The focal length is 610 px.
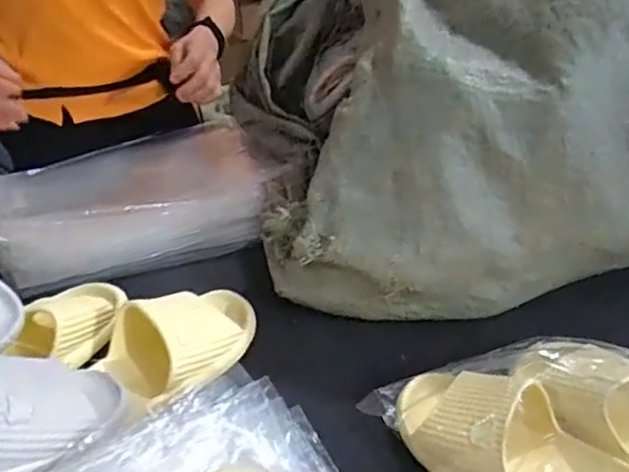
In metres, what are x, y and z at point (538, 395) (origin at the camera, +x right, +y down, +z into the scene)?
(0.195, 0.139, 0.515)

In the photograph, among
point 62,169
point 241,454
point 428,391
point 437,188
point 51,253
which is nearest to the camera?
point 241,454

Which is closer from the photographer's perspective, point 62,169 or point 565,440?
point 565,440

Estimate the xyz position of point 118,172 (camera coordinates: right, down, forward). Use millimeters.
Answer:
(-286, -93, 942)

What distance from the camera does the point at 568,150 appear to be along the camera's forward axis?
58.7cm

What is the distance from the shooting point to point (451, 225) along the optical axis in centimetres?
61.5

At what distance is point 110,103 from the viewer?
101.6 centimetres

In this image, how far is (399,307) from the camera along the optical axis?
0.661 metres

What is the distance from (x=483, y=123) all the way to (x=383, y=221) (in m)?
0.140

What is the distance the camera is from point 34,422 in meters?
0.490

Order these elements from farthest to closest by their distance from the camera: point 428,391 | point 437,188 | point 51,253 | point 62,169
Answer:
point 62,169 → point 51,253 → point 437,188 → point 428,391

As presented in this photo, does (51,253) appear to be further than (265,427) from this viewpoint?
Yes

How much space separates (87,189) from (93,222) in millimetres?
149

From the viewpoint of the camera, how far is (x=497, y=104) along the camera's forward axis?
593mm

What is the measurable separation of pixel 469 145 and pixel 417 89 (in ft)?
0.256

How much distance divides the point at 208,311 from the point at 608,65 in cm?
48.4

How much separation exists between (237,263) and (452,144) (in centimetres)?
34.6

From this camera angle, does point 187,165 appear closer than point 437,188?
No

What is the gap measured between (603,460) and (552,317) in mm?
200

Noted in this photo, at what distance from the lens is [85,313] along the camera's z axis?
67.1 centimetres

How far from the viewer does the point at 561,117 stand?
0.584 meters

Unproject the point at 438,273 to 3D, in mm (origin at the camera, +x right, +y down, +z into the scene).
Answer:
(131, 40, 638)

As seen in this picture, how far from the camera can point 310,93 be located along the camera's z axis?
90.1cm
